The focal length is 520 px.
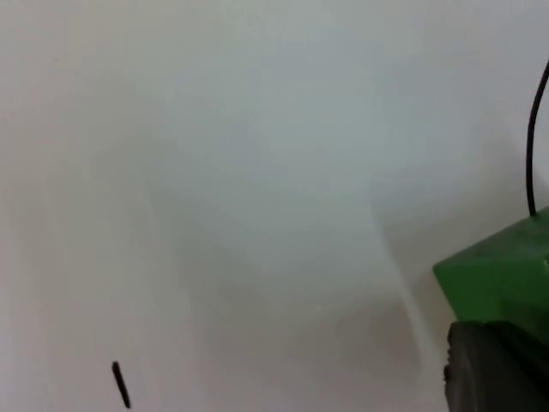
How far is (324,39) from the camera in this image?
17.1 centimetres

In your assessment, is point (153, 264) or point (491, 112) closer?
point (153, 264)

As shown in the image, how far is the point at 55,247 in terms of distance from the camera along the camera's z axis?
14.9cm

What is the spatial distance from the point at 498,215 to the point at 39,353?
14.2 cm

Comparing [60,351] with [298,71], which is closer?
[60,351]

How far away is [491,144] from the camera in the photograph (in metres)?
0.17

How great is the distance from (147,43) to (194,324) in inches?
3.40

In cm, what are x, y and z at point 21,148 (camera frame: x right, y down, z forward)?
(-7.3, -1.9, 15.2)

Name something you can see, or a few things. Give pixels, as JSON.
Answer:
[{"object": "green cube", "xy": [507, 267]}]

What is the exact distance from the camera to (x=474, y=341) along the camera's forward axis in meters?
0.10

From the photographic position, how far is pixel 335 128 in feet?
0.55

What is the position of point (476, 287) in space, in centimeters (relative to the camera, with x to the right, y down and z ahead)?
(5.0, 1.8, 13.4)

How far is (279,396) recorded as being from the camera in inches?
5.90

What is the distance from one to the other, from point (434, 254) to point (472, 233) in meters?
0.01

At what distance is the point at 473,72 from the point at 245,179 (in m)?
0.09

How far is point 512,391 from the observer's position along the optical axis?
0.09 meters

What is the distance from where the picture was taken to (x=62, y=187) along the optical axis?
15.2 centimetres

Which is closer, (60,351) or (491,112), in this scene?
(60,351)
